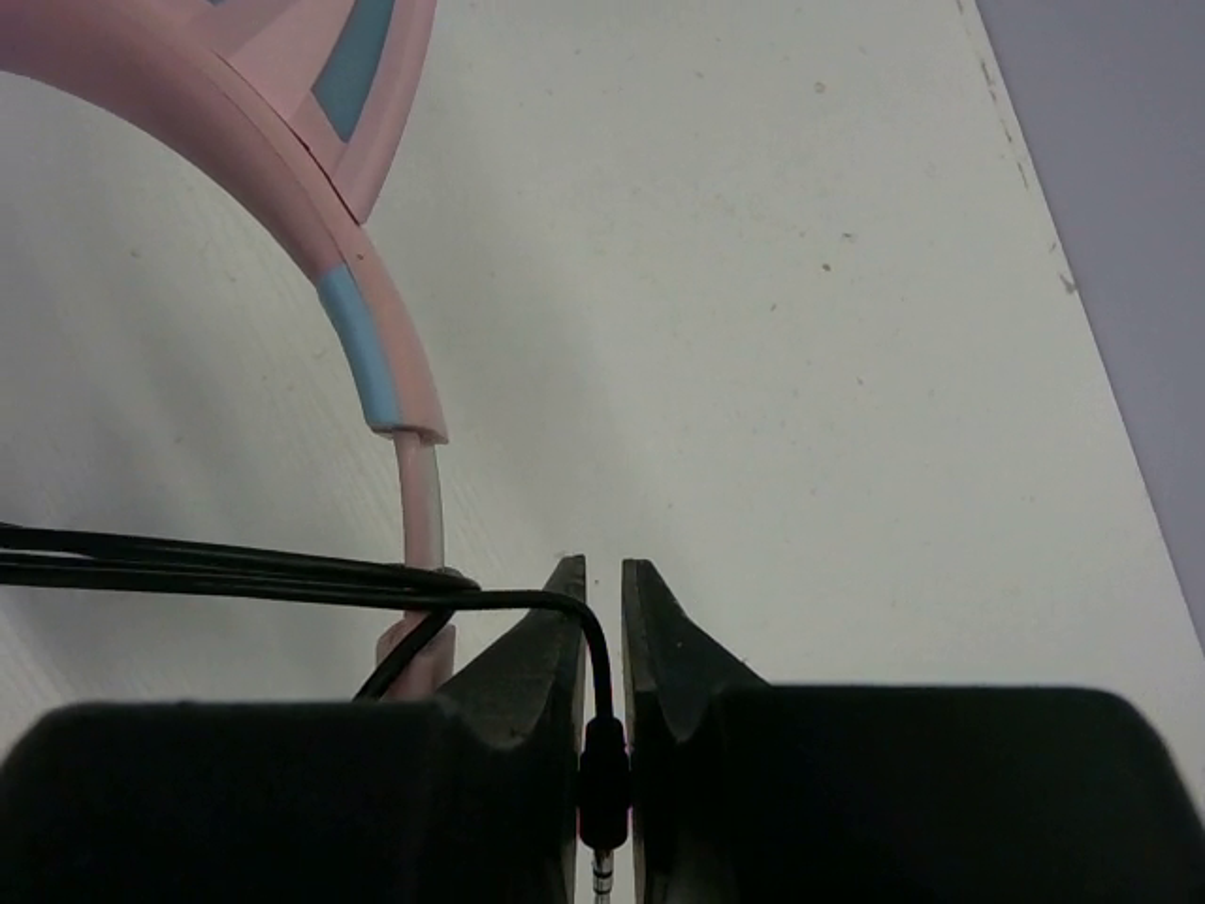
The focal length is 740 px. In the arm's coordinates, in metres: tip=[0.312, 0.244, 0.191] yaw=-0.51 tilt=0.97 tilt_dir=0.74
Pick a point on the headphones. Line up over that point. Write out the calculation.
Headphones: at (283, 95)
Where the gripper would land: (416, 534)
Gap right in the image ≈ -0.061 m
Gap up in the image ≈ 0.069 m
Image right, in the arm's axes = (cos(yaw), sin(yaw)) = (cos(-0.51), sin(-0.51)) = (0.873, -0.488)
Image up, in the arm's axes = (-sin(yaw), cos(yaw)) = (0.488, 0.873)
Move = gap right * image right + gap up * image up = -0.061 * (0.873, -0.488) + 0.069 * (0.488, 0.873) = (-0.020, 0.090) m
Target = tip + move = (0.312, 0.244) + (-0.020, 0.090) = (0.292, 0.334) m
Distance to move = sqrt((-0.020)^2 + 0.090^2) = 0.092 m
Lined up before moving (within 0.02 m)? 0.092 >= 0.02, so no
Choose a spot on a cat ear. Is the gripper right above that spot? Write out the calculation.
Cat ear: at (336, 64)
Where the gripper would land: (416, 534)
Gap right in the image ≈ -0.054 m
Gap up in the image ≈ 0.074 m
Image right, in the arm's axes = (cos(yaw), sin(yaw)) = (cos(-0.51), sin(-0.51)) = (0.873, -0.488)
Image up, in the arm's axes = (-sin(yaw), cos(yaw)) = (0.488, 0.873)
Move = gap right * image right + gap up * image up = -0.054 * (0.873, -0.488) + 0.074 * (0.488, 0.873) = (-0.011, 0.091) m
Target = tip + move = (0.312, 0.244) + (-0.011, 0.091) = (0.301, 0.335) m
Distance to move = sqrt((-0.011)^2 + 0.091^2) = 0.092 m
Lined up (within 0.02 m)? 0.092 >= 0.02, so no
